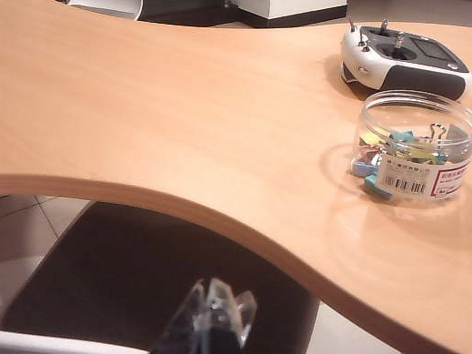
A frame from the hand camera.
Prompt: For alignment with the jar seen at x=414, y=162, what lateral step should the arm take? Round it.
Response: Estimate: 6 inches to the right.

Prompt: What is the forward (approach-axis) distance from the jaw tips to the jar seen at x=414, y=162? Round it.
Response: Roughly 9 inches.

